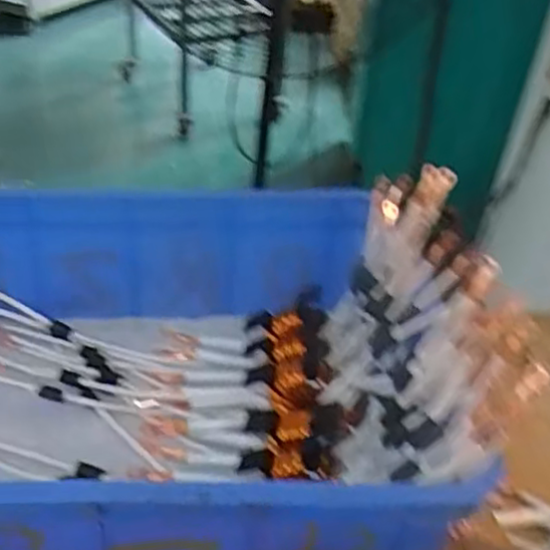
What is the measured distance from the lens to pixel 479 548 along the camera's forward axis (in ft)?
1.989

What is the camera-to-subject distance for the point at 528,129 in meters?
1.675

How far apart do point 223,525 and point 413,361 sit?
0.697ft

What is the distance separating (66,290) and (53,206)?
13.2 cm

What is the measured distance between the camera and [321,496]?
0.497m

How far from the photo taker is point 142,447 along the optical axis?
72.8 cm

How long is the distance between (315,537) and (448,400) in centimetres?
14.9

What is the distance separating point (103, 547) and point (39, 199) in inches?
15.69

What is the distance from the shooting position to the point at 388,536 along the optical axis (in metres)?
0.539

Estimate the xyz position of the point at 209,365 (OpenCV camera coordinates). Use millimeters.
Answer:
(-79, 108, 816)

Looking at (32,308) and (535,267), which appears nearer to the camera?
(32,308)

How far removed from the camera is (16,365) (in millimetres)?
817

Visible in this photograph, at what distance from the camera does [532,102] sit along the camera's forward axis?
167.4 centimetres

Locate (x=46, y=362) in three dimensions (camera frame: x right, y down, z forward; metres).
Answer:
(-0.276, 0.107, 0.818)

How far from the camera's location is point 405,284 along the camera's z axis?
70.0 centimetres

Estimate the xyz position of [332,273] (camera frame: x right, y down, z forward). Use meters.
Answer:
(0.069, 0.000, 0.897)

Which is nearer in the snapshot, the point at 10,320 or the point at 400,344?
the point at 400,344

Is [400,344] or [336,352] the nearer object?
[400,344]

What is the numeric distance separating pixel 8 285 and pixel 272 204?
34.3cm

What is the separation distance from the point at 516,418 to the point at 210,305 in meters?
0.380

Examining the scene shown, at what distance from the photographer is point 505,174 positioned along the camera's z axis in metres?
1.779

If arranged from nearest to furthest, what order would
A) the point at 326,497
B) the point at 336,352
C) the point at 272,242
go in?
the point at 326,497, the point at 336,352, the point at 272,242

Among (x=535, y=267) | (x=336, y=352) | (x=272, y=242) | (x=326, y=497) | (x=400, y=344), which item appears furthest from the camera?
(x=535, y=267)
